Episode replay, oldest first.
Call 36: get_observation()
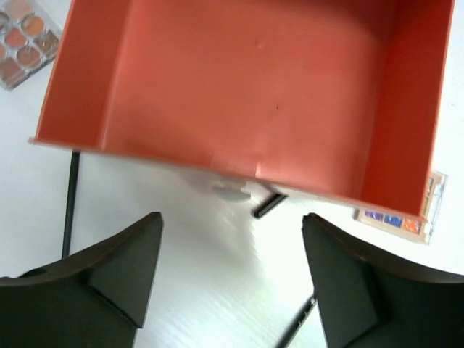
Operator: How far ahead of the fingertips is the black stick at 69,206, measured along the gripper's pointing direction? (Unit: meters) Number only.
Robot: 0.060
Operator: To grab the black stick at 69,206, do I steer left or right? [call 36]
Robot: left
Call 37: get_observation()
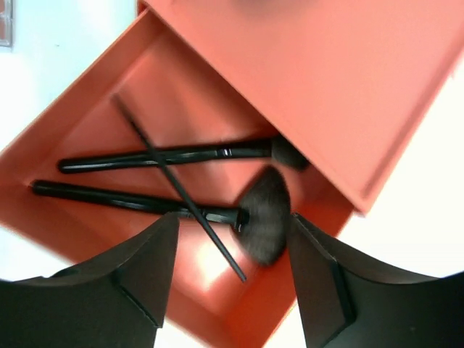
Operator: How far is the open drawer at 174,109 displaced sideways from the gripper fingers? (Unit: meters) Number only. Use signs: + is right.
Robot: -0.043
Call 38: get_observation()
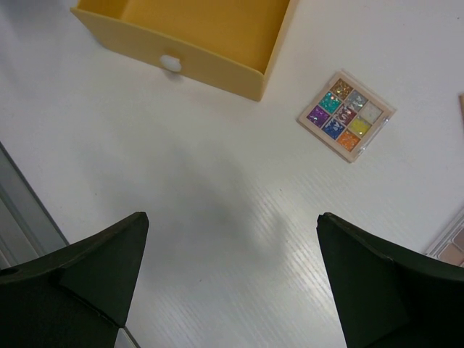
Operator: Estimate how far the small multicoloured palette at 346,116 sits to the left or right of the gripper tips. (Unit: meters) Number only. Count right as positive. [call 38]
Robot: +0.114
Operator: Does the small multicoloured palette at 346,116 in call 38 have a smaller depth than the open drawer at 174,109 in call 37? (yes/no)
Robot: no
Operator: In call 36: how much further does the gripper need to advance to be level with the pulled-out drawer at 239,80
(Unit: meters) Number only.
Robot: 0.092
